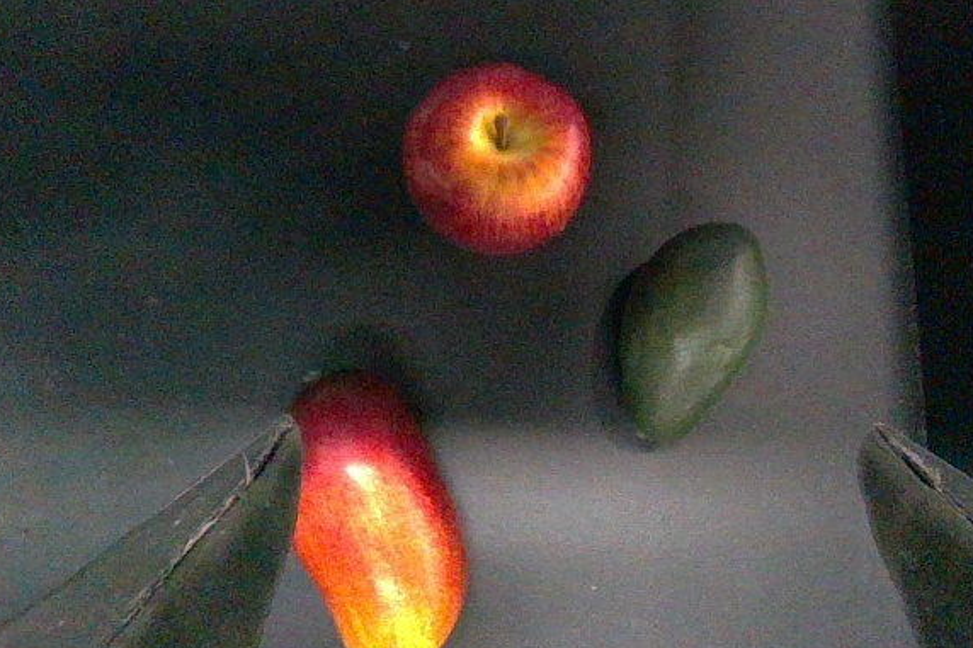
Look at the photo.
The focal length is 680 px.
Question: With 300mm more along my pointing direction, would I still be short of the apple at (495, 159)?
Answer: No

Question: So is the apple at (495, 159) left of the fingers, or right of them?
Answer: left

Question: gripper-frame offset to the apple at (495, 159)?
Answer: Left by 20mm / down by 22mm / forward by 193mm

